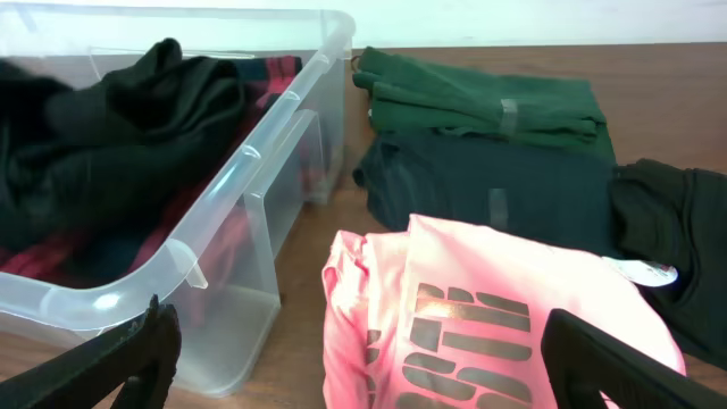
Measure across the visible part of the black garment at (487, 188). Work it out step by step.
Physical span ≈ 20.6 cm
Edge pixels: (353, 173), (609, 203)
Span in the image = sqrt((609 - 353)^2 + (203 - 173)^2) = 258 px
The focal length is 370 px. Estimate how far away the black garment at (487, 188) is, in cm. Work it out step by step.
Distance = focal length * physical span / span in the image = 370 * 20.6 / 258 = 29.5 cm
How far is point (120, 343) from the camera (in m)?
0.070
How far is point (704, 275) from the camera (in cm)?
22.0
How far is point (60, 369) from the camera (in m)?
0.059
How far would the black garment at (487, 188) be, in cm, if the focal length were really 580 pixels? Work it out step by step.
Distance = focal length * physical span / span in the image = 580 * 20.6 / 258 = 46.3 cm
